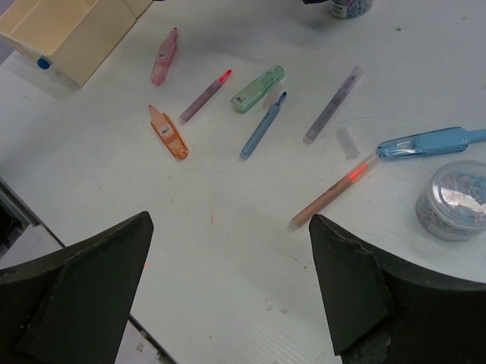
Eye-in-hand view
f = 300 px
closer to the fingers: the pale blue pen located at (422,142) or the red-tipped purple pen located at (203,96)
[A] the red-tipped purple pen [B] the pale blue pen
B
Which way should I jog the tool to line it up with the grey-purple pen located at (332,105), left or right?
[A] right [B] left
A
Teleop check — nudging the hand 28 centimetres forward, would it still be short of the slim blue pen located at (263,125)?
[A] Yes [B] No
B
Going 10 centimetres along the direction the fingers point: short of the grey-purple pen located at (332,105) still?
[A] No [B] Yes
B
how far sideways is the slim blue pen located at (263,125) from the tool tip
[A] right 3.0 centimetres [B] left 3.0 centimetres
A
